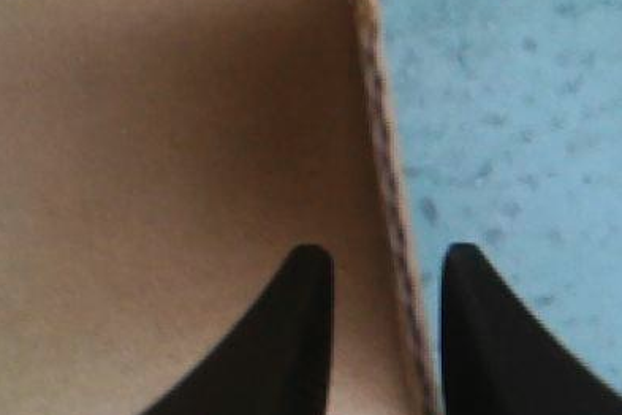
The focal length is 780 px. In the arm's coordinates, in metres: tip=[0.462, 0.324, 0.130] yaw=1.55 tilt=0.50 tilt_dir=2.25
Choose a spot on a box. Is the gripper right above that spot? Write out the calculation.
Box: at (114, 94)
Where the gripper would land: (312, 251)
Error right in the image: about -0.037 m
Error up in the image: about 0.030 m
Image right, in the arm's axes = (cos(yaw), sin(yaw)) = (cos(1.55), sin(1.55)) = (0.021, 1.000)
Image up, in the arm's axes = (-sin(yaw), cos(yaw)) = (-1.000, 0.021)
Move = error right * image right + error up * image up = -0.037 * (0.021, 1.000) + 0.030 * (-1.000, 0.021) = (-0.031, -0.036) m
Target = tip + move = (0.462, 0.324) + (-0.031, -0.036) = (0.431, 0.288) m
Distance to move = sqrt((-0.031)^2 + (-0.036)^2) = 0.048 m
Lined up (within 0.02 m)? 0.048 >= 0.02, so no
